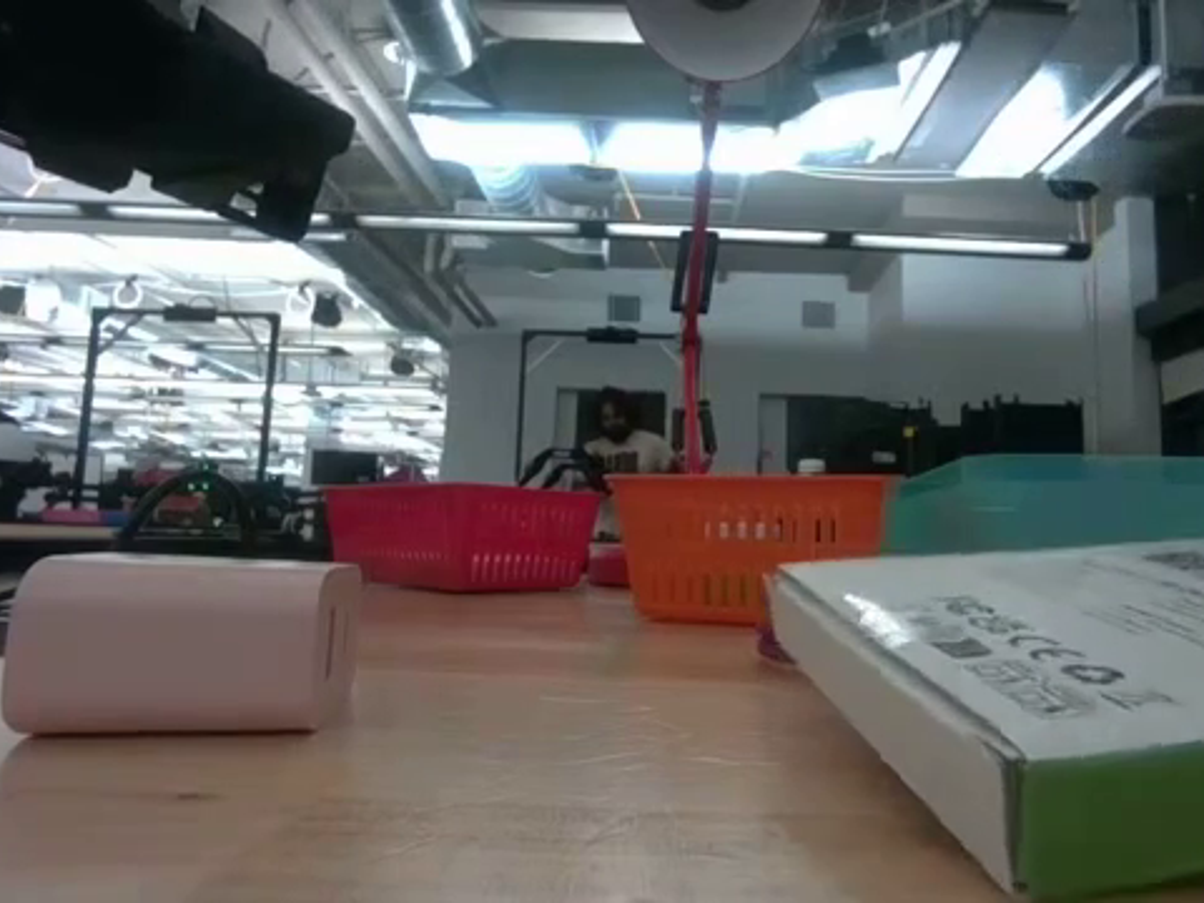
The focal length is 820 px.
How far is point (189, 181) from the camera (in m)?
0.257
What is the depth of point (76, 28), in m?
0.221
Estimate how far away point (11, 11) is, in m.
0.216
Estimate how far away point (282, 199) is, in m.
0.341
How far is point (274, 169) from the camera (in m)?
0.250
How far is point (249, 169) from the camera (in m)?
0.249
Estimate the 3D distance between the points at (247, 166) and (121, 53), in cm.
4.3
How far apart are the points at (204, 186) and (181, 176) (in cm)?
0.7
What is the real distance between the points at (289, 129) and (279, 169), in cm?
2.3
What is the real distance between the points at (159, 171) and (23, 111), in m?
0.043
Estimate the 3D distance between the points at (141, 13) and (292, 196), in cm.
11.5
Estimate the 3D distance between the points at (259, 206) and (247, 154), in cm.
10.6
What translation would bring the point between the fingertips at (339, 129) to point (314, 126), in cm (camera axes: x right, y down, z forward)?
-0.5, 0.1, -0.4
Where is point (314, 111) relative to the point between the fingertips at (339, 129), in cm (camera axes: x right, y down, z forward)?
-0.5, -0.3, -0.5
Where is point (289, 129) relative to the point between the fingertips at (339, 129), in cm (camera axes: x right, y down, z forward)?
-1.2, 0.2, -0.5
